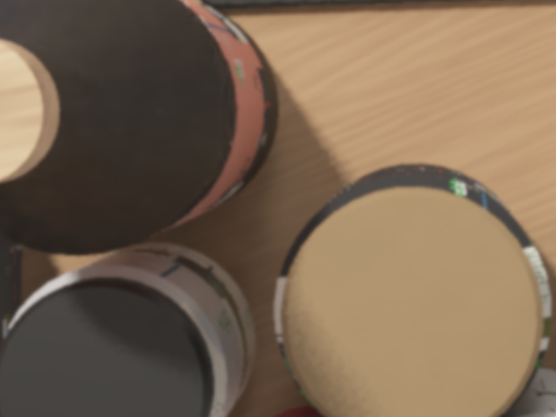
Measure the straight-line distance from the jar near (x=413, y=308) to point (x=333, y=371). Measure in inches. Number only.
Answer:
1.1
Let me check the distance from point (x=122, y=288) to point (x=68, y=262). Measure in inches. Number only.
Answer:
5.0
the jar near (x=413, y=308) vs point (x=11, y=52), which is further away
Answer:
jar near (x=413, y=308)
Depth check: is point (x=333, y=371) in front of point (x=258, y=317) from the camera's point of view? True or false?
Answer:
true
does point (x=68, y=262) sit closer to the lens than point (x=122, y=288) does
True or false?
Answer:
false
